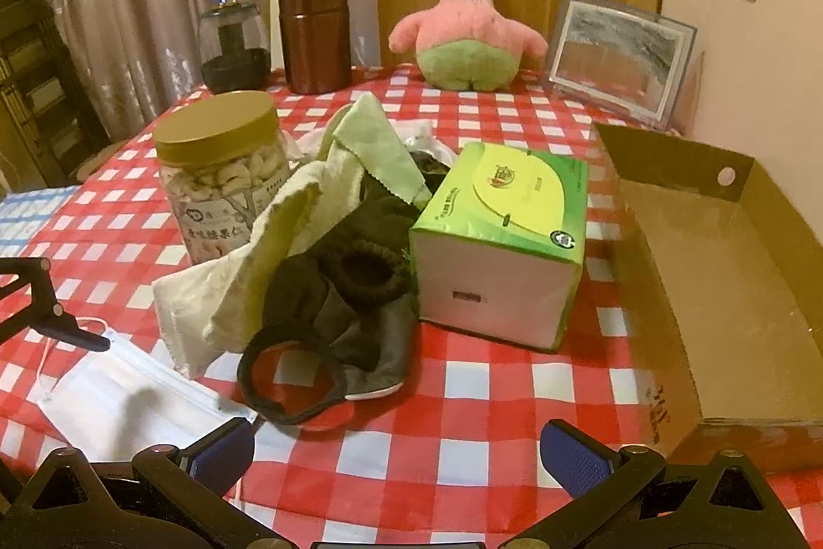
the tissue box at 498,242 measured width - 0.09 meters.
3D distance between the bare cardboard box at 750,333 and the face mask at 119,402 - 0.48 meters.
